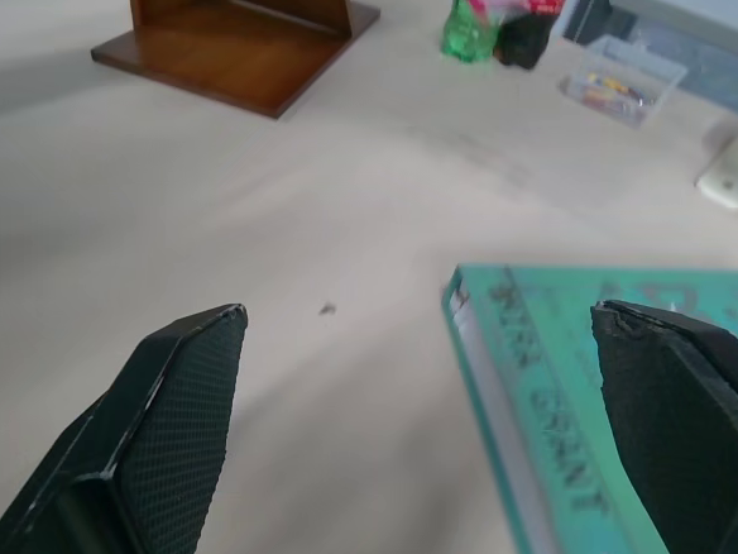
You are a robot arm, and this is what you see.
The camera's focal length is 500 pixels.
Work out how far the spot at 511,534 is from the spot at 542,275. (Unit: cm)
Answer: Approx. 13.2 centimeters
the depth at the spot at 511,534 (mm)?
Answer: Approx. 205 millimeters
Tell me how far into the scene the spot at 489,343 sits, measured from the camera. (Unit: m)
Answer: Approx. 0.234 meters
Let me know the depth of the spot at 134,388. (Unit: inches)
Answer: Approx. 2.6 inches
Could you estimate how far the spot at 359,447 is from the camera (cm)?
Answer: Approx. 21.7 centimeters
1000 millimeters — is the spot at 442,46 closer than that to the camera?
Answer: Yep
